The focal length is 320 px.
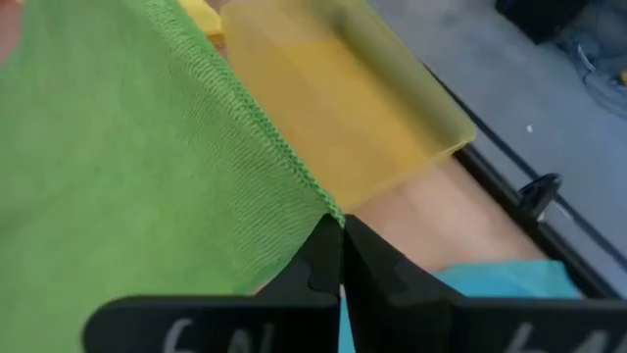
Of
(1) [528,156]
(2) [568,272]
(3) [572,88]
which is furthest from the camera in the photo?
(3) [572,88]

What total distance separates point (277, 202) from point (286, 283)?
0.064m

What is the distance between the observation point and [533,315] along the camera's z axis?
35 millimetres

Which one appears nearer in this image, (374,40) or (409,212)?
(409,212)

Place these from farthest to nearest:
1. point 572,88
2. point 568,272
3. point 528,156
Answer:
1. point 572,88
2. point 528,156
3. point 568,272

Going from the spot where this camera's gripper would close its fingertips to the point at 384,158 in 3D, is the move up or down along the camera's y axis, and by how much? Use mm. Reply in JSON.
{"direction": "up", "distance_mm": 40}

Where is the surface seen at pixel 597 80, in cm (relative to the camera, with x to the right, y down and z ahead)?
(200.3, -67.8, 222.8)

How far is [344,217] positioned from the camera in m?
0.101

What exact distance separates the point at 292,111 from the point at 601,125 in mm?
2476

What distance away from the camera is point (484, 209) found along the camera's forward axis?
0.365 m

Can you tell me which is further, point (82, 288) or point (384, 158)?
point (384, 158)

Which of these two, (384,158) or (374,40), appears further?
(374,40)

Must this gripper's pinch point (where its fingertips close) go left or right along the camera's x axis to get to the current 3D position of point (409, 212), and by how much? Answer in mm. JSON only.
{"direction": "right", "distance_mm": 91}

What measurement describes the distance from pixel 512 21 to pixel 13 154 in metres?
2.951

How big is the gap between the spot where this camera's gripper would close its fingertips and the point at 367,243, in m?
0.030

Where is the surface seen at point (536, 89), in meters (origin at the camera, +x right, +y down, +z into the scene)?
(1.428, -0.559, 2.024)

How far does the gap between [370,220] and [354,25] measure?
27.1cm

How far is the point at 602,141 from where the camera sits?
1.925 m

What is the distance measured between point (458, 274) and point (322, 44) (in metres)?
0.336

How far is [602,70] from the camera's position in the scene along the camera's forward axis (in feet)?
7.570

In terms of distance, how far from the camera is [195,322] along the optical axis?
36mm

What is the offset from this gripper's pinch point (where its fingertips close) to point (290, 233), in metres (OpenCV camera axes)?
(-0.020, 0.004, 0.015)

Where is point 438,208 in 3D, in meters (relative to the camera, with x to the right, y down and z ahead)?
(0.137, 0.035, 0.352)

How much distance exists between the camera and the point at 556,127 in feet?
6.214

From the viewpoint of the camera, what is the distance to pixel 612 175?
1.803 m

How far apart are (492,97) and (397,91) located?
5.895 ft

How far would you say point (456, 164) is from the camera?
386mm
